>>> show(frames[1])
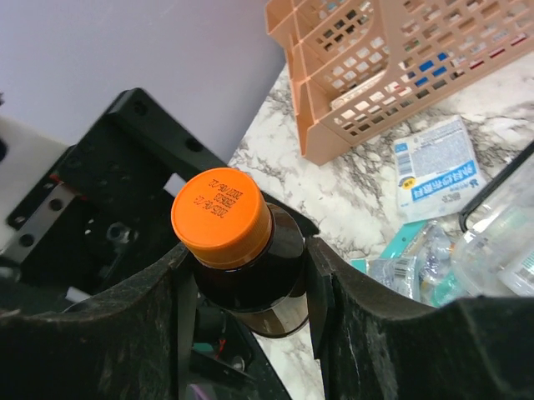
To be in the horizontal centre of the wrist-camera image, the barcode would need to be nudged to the left.
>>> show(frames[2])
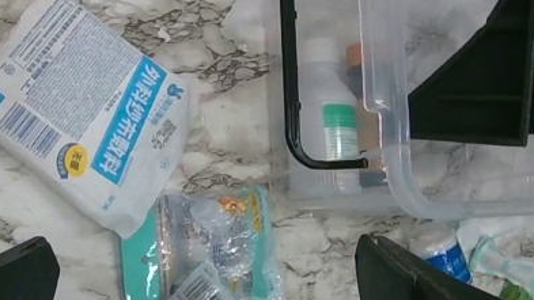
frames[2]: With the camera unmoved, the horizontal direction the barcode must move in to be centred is right.
